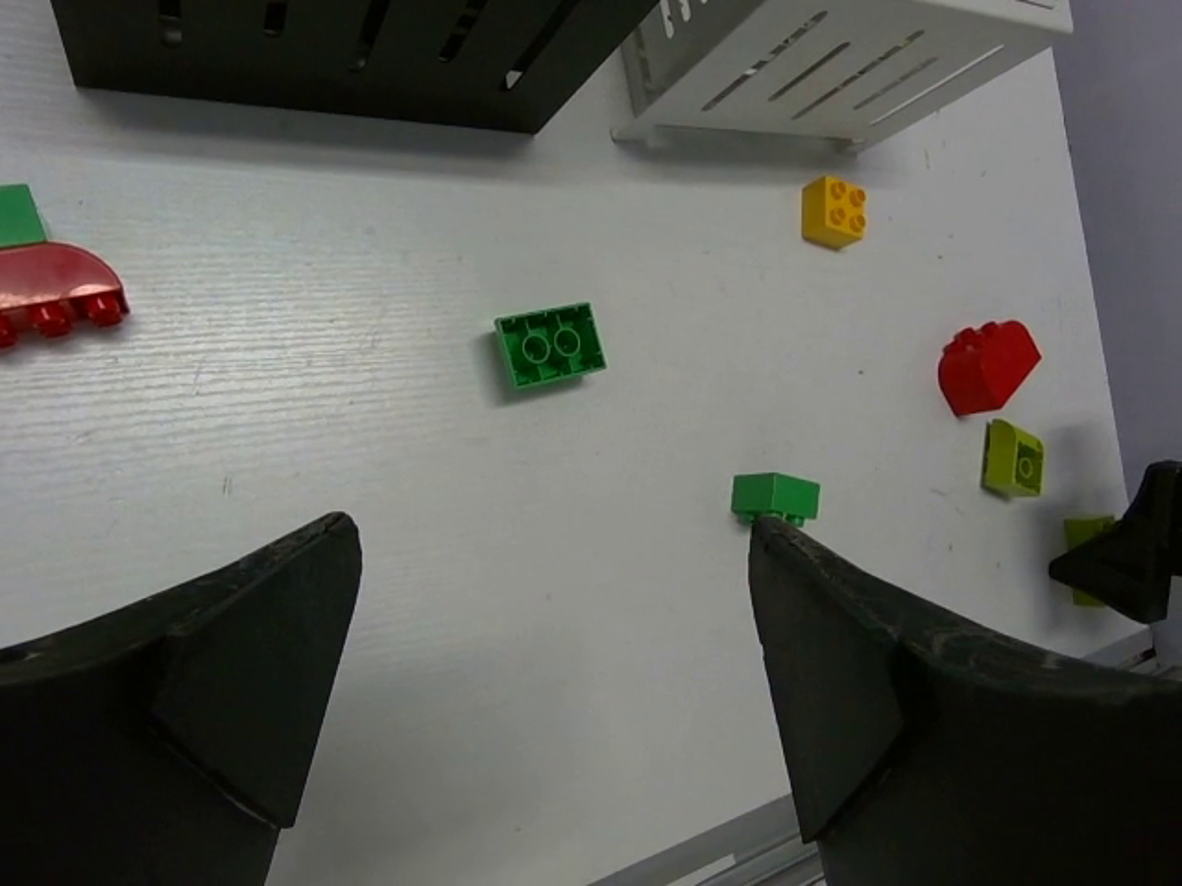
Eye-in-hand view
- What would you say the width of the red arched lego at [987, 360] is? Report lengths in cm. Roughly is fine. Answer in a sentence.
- The physical width of the red arched lego at [987, 360] comes out to 7 cm.
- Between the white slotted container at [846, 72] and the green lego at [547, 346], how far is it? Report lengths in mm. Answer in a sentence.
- Measured in 3D, the distance from the green lego at [547, 346] to the white slotted container at [846, 72] is 198 mm.
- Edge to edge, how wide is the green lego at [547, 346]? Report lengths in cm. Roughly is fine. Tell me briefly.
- The green lego at [547, 346] measures 3 cm across.
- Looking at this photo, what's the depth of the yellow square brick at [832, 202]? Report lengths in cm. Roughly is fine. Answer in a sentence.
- The yellow square brick at [832, 202] lies at roughly 42 cm from the camera.
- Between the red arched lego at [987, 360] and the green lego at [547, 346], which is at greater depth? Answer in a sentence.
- When the red arched lego at [987, 360] and the green lego at [547, 346] are compared by camera distance, the farther is the red arched lego.
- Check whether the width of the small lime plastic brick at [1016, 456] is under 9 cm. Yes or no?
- Yes.
